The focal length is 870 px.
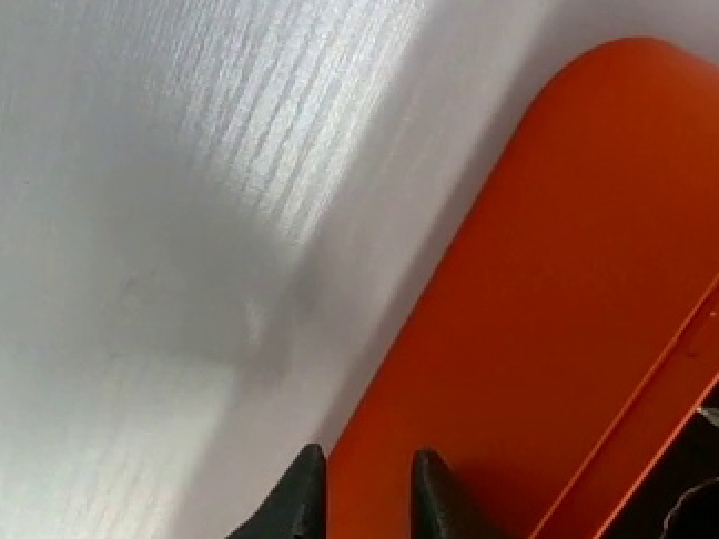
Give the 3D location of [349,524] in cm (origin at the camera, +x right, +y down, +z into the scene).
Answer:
(-0.2, 4.8, 16.0)

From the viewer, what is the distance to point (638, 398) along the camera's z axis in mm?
115

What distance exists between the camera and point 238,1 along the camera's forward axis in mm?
123

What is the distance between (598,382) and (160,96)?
73 mm

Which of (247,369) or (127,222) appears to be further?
(247,369)

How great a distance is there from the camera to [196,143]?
130 mm

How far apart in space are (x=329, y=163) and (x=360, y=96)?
0.037ft

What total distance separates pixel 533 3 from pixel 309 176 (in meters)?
0.04

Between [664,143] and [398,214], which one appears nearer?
[664,143]

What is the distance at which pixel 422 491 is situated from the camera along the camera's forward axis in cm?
12.0

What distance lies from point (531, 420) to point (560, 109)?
0.05 metres

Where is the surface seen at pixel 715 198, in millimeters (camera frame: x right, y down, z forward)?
(47, -9, 115)

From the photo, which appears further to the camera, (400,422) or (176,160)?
(400,422)

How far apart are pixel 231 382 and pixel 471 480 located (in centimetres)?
4.7

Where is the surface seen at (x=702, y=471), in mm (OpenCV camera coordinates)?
(63, 37, 156)

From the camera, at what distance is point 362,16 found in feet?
0.43

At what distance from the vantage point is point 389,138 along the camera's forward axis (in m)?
0.14

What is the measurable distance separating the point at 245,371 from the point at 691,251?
0.08 m

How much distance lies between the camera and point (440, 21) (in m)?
0.14

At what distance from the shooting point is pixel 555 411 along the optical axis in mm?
125

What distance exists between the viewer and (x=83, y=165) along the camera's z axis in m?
0.12
